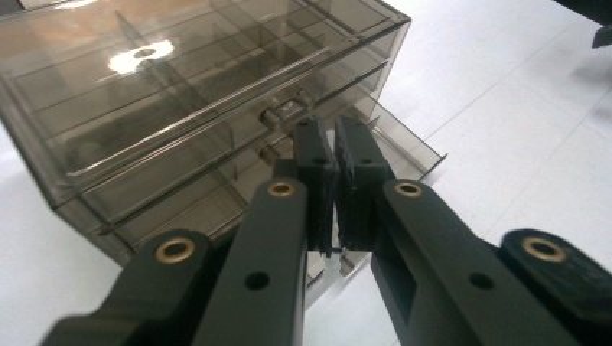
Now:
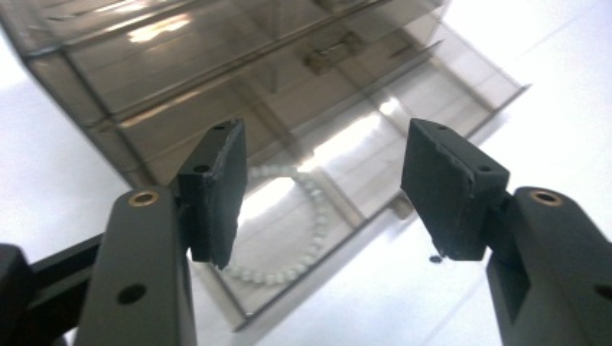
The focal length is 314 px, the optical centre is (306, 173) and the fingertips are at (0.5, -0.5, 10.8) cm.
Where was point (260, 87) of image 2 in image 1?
[228, 175]
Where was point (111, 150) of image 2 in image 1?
[106, 245]
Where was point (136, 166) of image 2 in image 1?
[126, 250]
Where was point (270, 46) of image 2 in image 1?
[232, 151]
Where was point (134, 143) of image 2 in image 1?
[124, 235]
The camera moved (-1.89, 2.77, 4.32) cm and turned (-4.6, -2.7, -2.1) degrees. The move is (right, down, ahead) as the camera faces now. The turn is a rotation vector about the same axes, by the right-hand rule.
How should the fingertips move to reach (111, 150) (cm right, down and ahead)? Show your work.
Same point in image 1: (106, 245)
Lens distortion: small
Without the rotation = (106, 245) rotated by (4.6, 2.7, 2.1) degrees = (127, 211)
Parallax in y = 211 - 150 = 61 px
Pixels from centre = 211 - 173 = 38 px
Depth = (focal length · move down - pixels from centre · move ahead) / parallax = (314 · 2.77 - 38 · 4.32) / 61 = (869.78 - 164.16) / 61 = 705.62 / 61 = 11.6 cm
Right of the camera = (x - centre x) · depth / focal length = (111 - 306) · 11.6 / 314 = -7.2 cm
Down from the camera = (y - centre y) · depth / focal length = (150 - 173) · 11.6 / 314 = -0.8 cm
From the fingertips = (right, down, depth) - fingertips = (-7.2, -0.8, 11.6) - (0.5, -0.5, 10.8) = (-7.7, -0.3, 0.8) cm
Between the fingers? no
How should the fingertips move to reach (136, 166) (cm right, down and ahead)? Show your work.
Same point in image 1: (126, 250)
Lens distortion: small
Without the rotation = (126, 250) rotated by (4.6, 2.7, 2.1) degrees = (146, 216)
Parallax in y = 216 - 166 = 50 px
Pixels from centre = 216 - 173 = 43 px
Depth = (focal length · move down - pixels from centre · move ahead) / parallax = (314 · 2.77 - 43 · 4.32) / 50 = (869.78 - 185.76) / 50 = 684.02 / 50 = 13.7 cm
Right of the camera = (x - centre x) · depth / focal length = (136 - 306) · 13.7 / 314 = -7.4 cm
Down from the camera = (y - centre y) · depth / focal length = (166 - 173) · 13.7 / 314 = -0.3 cm
From the fingertips = (right, down, depth) - fingertips = (-7.4, -0.3, 13.7) - (0.5, -0.5, 10.8) = (-7.9, 0.2, 2.9) cm
Between the fingers? no
